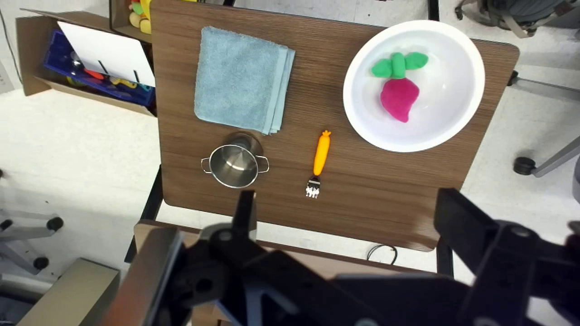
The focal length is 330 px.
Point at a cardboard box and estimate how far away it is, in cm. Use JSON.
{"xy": [31, 68], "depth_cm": 112.9}
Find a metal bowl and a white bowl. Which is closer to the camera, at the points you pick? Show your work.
Metal bowl: at (233, 165), depth ≈ 69.1 cm
White bowl: at (453, 108), depth ≈ 53.7 cm
Depths: 53.7 < 69.1
Closer to the camera: white bowl
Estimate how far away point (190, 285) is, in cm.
10.9
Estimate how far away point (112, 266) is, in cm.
200.4
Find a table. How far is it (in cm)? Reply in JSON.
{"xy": [372, 195], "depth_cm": 70.0}
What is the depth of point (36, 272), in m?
2.009
